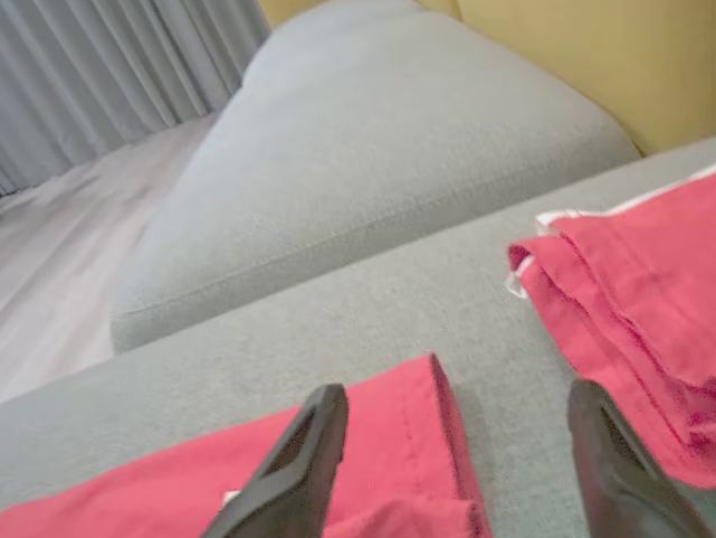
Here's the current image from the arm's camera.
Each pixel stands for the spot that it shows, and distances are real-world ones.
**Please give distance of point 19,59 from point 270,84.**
2995 mm

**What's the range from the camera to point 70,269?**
1992 mm

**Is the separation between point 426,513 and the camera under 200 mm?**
yes

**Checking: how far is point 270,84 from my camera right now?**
1146 mm

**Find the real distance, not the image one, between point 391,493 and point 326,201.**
408 mm

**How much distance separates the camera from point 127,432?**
280 mm

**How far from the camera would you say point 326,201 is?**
548 mm

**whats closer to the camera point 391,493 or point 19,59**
point 391,493

